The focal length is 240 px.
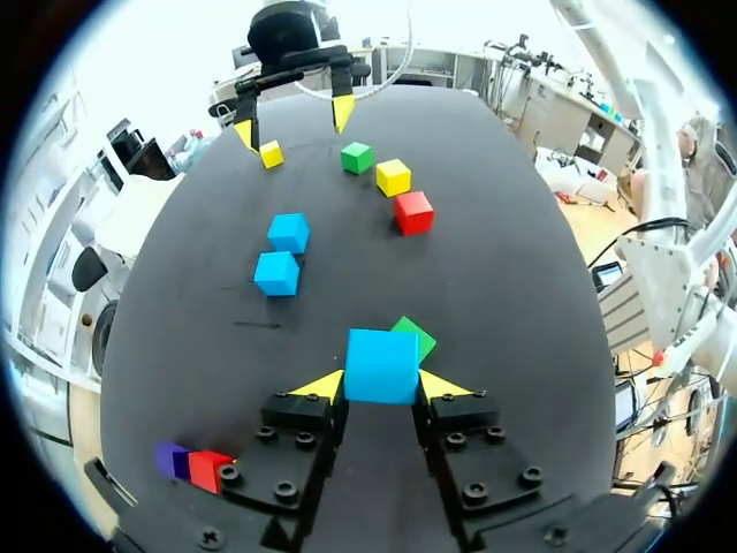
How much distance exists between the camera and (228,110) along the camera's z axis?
133.0 centimetres

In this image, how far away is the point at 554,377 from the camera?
0.167 metres

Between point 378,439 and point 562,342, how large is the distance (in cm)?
19.1

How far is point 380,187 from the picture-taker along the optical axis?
27.9cm

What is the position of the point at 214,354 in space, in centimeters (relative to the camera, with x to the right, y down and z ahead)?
(-16.0, 7.0, 18.8)

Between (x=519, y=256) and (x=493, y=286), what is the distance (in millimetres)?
56

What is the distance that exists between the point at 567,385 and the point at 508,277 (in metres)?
0.126

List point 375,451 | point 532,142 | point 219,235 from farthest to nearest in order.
point 532,142 > point 219,235 > point 375,451

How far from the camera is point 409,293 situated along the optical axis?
0.214 m

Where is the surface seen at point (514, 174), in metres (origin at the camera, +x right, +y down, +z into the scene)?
(0.204, -0.163, 0.301)

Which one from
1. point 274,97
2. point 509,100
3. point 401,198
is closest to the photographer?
point 401,198

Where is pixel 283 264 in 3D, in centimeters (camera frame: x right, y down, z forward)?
(-8.3, -1.5, 19.9)

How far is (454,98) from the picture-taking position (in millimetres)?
465

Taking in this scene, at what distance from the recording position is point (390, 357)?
9.7 cm

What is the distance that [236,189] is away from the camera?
30.6cm

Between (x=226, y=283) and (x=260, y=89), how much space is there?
0.226m

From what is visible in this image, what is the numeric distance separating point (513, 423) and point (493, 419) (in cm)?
13.5

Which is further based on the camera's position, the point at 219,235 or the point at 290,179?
the point at 290,179

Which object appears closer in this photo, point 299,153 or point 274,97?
point 299,153

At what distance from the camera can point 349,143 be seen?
344 millimetres

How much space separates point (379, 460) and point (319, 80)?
3.333m

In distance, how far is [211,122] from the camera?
150.4 centimetres

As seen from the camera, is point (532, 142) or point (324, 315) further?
point (532, 142)
